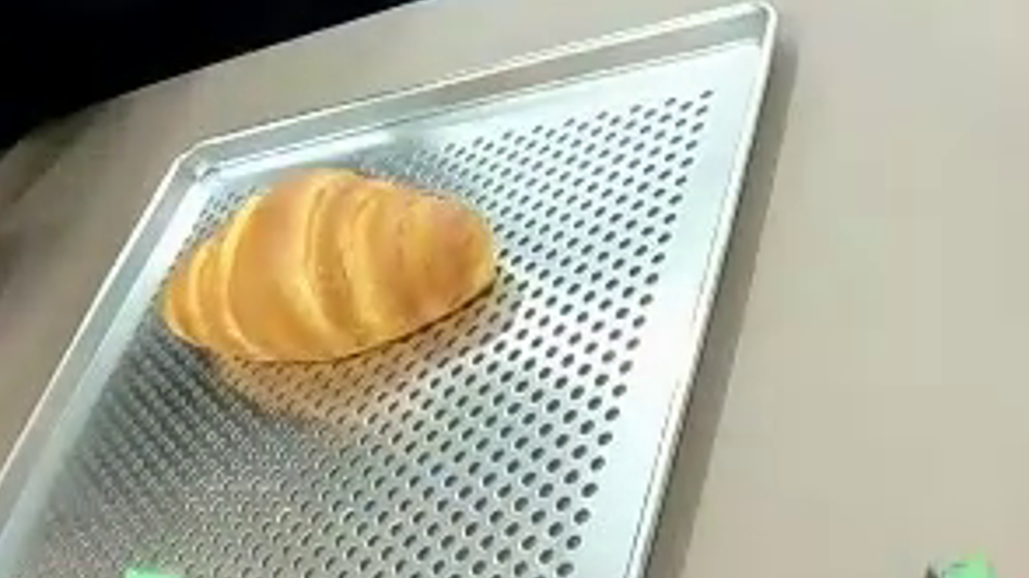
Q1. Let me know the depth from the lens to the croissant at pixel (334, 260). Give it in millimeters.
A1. Around 404 millimeters

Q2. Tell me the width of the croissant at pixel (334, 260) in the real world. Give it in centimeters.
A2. Around 6.4 centimeters

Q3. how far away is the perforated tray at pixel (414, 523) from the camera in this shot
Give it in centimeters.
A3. Around 36.2 centimeters

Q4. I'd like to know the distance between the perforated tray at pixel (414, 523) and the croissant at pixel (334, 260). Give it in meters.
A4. Around 0.092 meters

